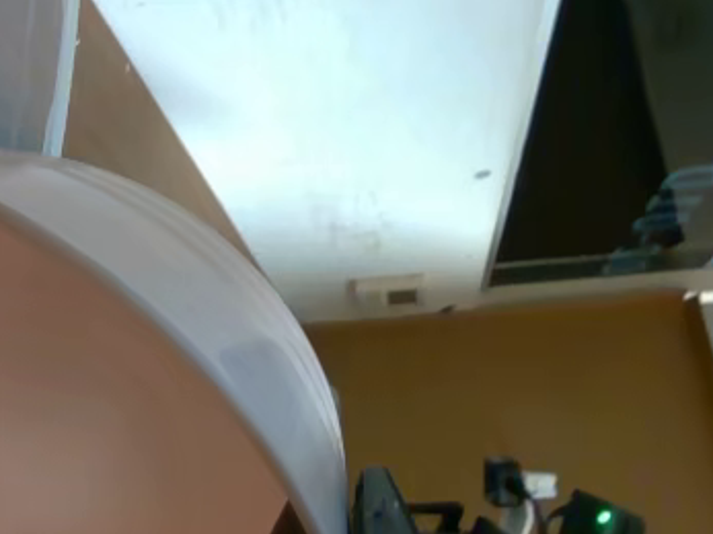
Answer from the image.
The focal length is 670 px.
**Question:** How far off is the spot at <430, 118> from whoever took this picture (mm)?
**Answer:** 714mm

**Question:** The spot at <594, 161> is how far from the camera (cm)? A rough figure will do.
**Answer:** 88cm

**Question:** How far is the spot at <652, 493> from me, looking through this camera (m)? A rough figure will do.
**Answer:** 1.08m

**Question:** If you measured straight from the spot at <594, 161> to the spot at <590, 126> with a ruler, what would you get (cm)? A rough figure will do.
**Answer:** 8cm

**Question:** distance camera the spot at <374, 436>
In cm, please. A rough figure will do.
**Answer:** 123cm

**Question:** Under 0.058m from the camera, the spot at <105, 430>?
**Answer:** no

